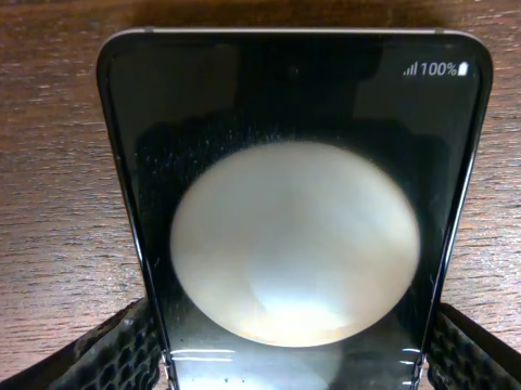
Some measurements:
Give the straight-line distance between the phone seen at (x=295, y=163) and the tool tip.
1.9 inches.

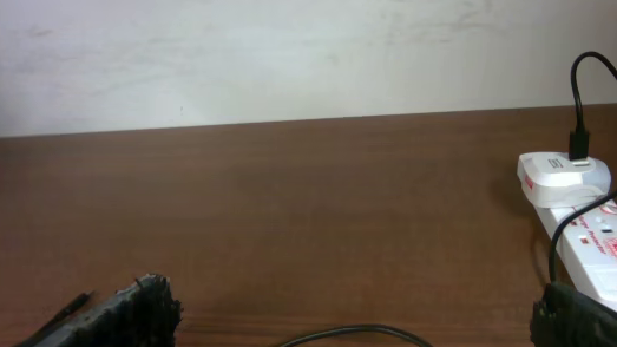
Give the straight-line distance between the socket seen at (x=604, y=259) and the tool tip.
10.8 inches.

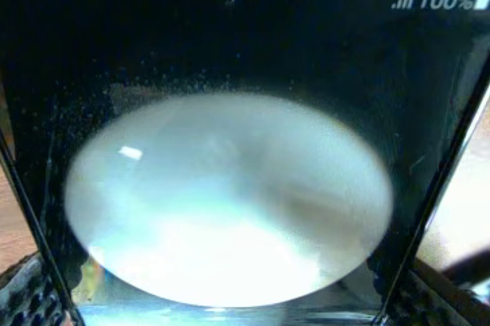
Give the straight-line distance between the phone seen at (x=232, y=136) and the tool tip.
1.7 inches.

